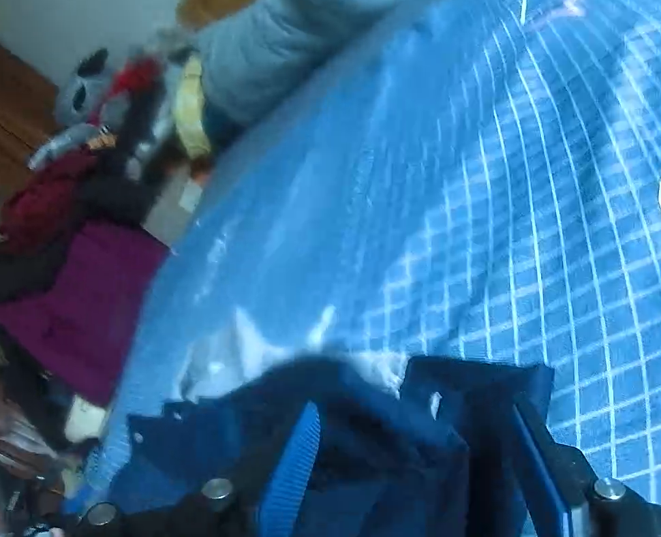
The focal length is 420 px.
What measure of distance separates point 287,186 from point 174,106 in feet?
2.982

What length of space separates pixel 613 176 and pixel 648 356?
9.1cm

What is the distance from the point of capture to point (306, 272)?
0.341 m

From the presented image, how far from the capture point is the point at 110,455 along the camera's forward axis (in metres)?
0.618

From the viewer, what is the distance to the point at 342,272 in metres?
0.295

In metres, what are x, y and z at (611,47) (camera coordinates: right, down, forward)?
(0.170, -0.150, 0.197)

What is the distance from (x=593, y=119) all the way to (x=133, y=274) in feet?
4.171

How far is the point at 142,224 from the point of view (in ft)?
4.160

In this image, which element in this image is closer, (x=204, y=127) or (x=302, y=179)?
(x=302, y=179)

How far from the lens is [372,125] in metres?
0.408

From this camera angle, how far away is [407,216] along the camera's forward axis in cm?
26.9

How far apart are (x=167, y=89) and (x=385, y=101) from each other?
1.088 meters

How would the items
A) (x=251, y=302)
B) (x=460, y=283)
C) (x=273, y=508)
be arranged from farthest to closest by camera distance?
(x=251, y=302) > (x=460, y=283) > (x=273, y=508)

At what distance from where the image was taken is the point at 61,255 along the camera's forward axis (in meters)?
1.061

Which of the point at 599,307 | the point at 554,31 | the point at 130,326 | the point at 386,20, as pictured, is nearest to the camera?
the point at 599,307

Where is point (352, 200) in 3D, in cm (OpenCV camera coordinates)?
(1.7, -5.7, 34.5)

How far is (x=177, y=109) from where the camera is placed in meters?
1.184

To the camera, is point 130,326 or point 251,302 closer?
point 251,302

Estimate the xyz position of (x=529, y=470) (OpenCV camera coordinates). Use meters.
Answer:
(0.045, 0.047, 0.081)

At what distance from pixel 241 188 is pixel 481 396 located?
0.630 meters

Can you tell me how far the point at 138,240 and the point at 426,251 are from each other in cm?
123.2

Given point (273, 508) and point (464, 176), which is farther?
point (464, 176)

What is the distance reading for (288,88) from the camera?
0.914 m
